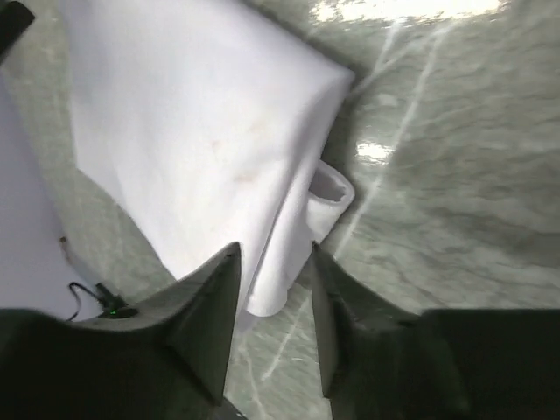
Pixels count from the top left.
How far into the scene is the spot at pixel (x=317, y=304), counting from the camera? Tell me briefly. Its depth is about 4.4 inches.
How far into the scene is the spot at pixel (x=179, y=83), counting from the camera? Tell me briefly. Maybe 8.1 inches.
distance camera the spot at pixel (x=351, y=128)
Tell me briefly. I'd say 6.6 inches.
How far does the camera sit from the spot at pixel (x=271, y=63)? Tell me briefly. Close to 6.3 inches.
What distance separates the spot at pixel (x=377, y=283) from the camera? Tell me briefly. 7.7 inches or so.
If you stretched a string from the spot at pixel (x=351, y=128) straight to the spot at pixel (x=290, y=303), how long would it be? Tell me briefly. Roughly 5.7 inches.
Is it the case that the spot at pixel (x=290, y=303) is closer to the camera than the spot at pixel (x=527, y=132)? no
